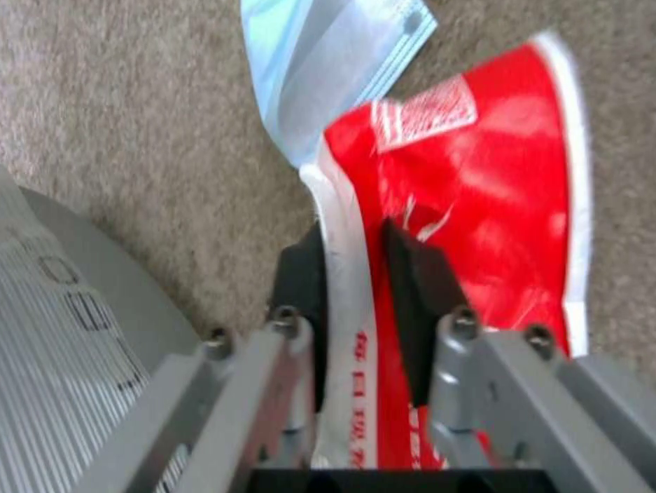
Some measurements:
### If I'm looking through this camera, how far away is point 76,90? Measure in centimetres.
Around 26.4 centimetres

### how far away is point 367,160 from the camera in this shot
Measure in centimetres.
Around 12.2 centimetres

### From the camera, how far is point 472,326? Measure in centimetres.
Around 8.0 centimetres

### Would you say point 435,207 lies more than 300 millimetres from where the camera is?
No

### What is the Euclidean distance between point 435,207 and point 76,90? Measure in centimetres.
Around 28.7 centimetres

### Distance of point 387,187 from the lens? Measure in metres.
Around 0.124 metres

